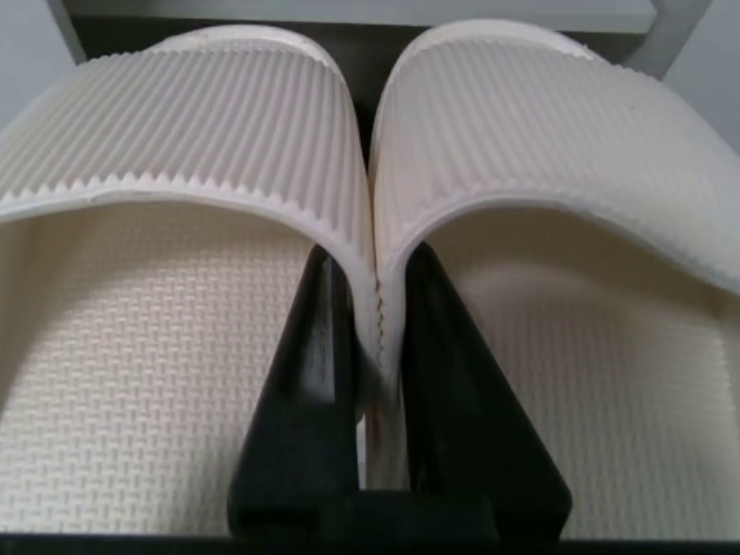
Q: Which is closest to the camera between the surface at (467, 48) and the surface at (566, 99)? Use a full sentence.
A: Measured from the camera, the closer of the surface at (467, 48) and the surface at (566, 99) is the surface at (566, 99).
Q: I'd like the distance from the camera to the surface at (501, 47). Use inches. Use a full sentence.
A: The surface at (501, 47) sits 6.0 in from the camera.
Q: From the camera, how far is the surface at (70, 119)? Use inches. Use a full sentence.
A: The range from the camera to the surface at (70, 119) is 4.2 in.
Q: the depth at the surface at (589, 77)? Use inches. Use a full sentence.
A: The photo places the surface at (589, 77) at a depth of 5.2 in.
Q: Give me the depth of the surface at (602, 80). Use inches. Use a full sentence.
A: The estimated depth of the surface at (602, 80) from the camera is 5.2 in.
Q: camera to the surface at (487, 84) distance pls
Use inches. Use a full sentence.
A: The depth of the surface at (487, 84) is 5.1 in.
